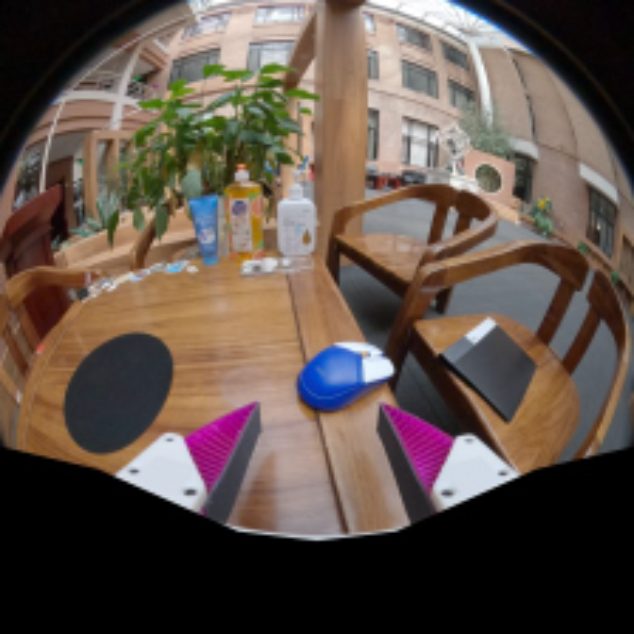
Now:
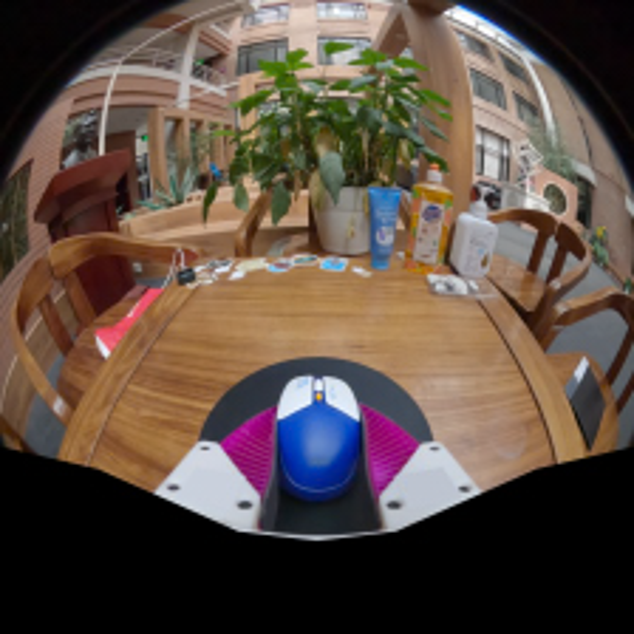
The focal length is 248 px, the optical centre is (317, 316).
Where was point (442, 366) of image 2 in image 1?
[210, 331]
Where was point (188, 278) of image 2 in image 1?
[83, 296]
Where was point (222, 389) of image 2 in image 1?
[83, 359]
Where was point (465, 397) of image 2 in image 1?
[217, 353]
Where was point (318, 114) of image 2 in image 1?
[187, 137]
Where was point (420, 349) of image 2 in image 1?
[200, 320]
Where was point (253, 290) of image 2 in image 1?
[116, 296]
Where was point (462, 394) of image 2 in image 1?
[216, 351]
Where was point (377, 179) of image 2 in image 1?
hidden
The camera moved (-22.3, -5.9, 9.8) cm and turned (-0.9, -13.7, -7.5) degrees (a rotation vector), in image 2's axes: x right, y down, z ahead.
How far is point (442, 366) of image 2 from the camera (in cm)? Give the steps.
Match in image 1: (210, 331)
Lens distortion: too large to triangulate
Depth ≈ 26.7 cm
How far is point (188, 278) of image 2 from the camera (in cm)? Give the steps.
Match in image 1: (83, 296)
Lens distortion: too large to triangulate
Depth ≈ 44.0 cm
